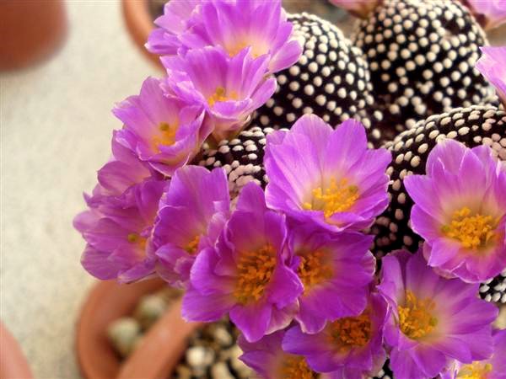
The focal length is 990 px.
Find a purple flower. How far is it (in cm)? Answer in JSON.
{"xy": [245, 272], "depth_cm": 20.4}
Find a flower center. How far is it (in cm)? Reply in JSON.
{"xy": [254, 274], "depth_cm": 20.4}
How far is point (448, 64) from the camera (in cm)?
25.6
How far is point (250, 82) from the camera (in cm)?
21.6
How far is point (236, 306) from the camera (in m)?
0.203
